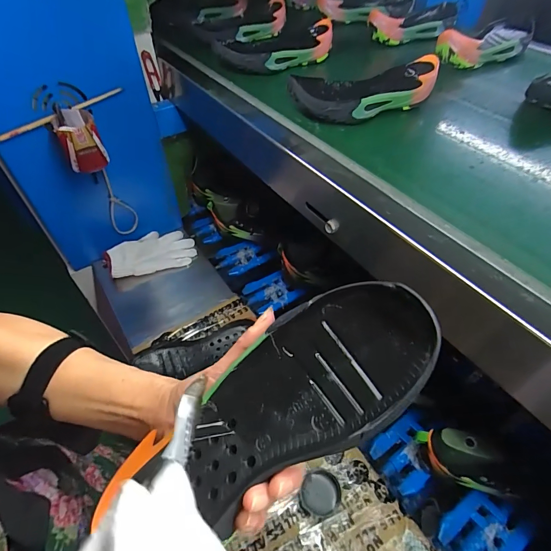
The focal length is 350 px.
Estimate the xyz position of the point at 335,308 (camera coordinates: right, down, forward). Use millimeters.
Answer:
(40, 22, 235)

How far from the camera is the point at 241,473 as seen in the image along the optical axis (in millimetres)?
223

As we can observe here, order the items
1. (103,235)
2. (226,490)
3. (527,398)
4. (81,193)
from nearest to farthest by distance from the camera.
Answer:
1. (226,490)
2. (527,398)
3. (81,193)
4. (103,235)

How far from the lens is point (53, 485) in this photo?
339 millimetres

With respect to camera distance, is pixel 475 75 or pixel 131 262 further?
pixel 131 262

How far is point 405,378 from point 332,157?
318 mm

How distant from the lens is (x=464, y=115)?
0.53 meters

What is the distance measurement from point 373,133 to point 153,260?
1.792 feet

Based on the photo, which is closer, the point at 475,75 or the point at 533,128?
the point at 533,128

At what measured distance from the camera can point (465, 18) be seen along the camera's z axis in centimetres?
101.5

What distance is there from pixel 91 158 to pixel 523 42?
0.82 metres

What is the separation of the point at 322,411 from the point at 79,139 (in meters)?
0.60

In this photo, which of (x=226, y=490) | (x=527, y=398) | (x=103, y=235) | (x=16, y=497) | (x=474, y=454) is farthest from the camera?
(x=103, y=235)

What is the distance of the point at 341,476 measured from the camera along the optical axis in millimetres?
532

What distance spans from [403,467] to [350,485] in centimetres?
10.8

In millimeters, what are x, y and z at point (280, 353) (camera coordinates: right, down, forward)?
(4, 56, 247)

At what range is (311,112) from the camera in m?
0.48

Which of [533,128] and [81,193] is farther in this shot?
[81,193]

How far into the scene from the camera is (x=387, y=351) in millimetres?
211

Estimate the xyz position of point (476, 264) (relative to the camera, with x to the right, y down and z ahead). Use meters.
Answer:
(0.181, -0.010, 0.313)

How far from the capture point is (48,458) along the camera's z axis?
0.36 metres

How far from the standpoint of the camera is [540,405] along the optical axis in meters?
0.61

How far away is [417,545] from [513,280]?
413 mm
